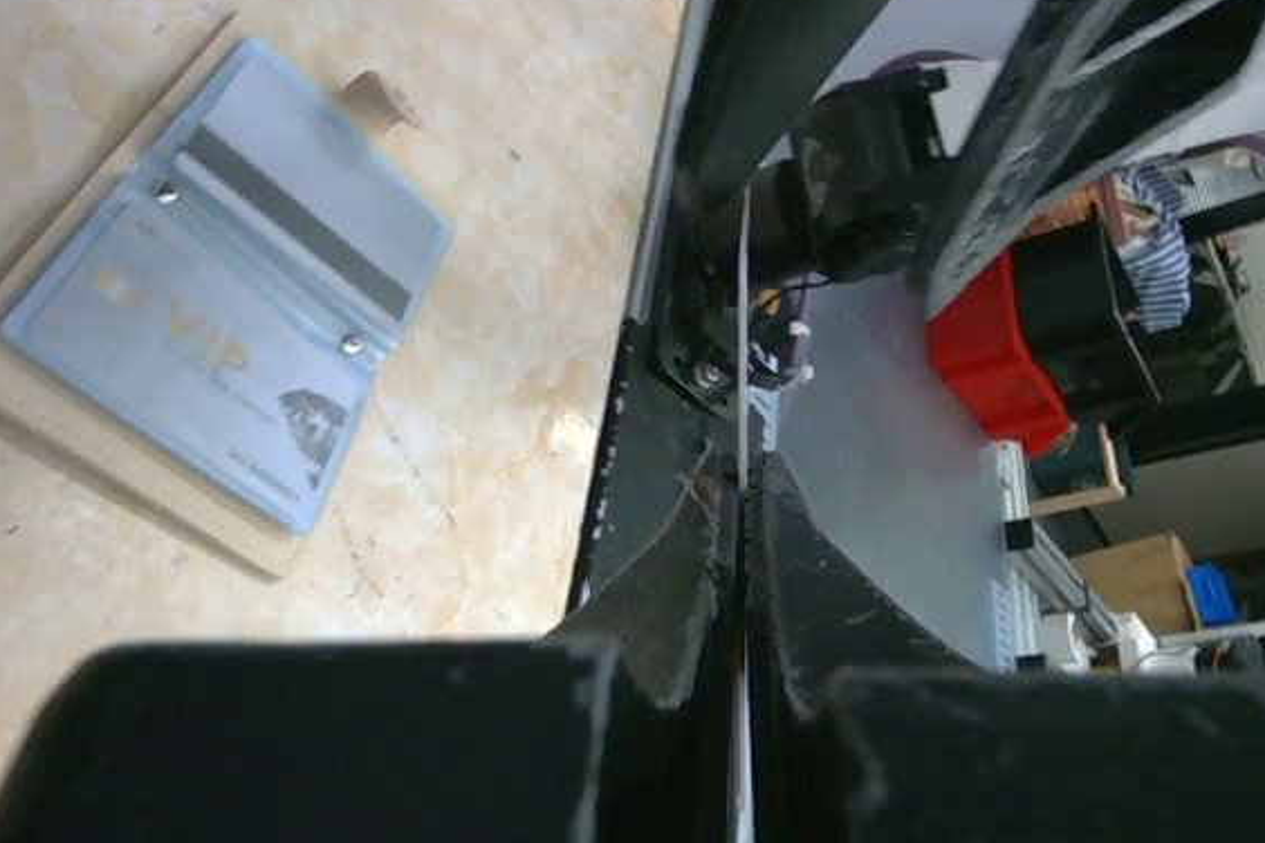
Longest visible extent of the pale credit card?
92 mm
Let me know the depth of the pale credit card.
256 mm
